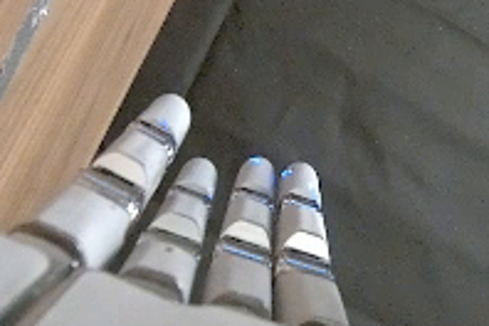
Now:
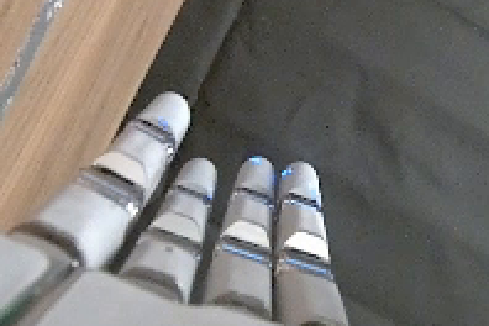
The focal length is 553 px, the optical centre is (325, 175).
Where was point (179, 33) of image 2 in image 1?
[167, 38]
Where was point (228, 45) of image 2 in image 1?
[216, 50]
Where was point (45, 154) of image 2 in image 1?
[32, 158]
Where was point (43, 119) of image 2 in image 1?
[30, 124]
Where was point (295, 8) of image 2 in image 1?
[282, 13]
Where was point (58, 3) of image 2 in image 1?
[43, 11]
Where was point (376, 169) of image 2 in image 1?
[363, 172]
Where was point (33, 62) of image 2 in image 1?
[19, 68]
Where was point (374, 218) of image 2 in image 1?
[361, 221]
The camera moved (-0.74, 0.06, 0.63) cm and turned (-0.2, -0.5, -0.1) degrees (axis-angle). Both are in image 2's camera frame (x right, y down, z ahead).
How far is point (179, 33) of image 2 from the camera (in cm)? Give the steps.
In image 1: (167, 38)
Lens distortion: small, but non-square pixels can throw off triangulation
Estimated depth ≈ 52.4 cm
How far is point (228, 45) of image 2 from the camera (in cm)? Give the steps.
In image 1: (216, 50)
Lens distortion: small, but non-square pixels can throw off triangulation
Estimated depth ≈ 53.2 cm
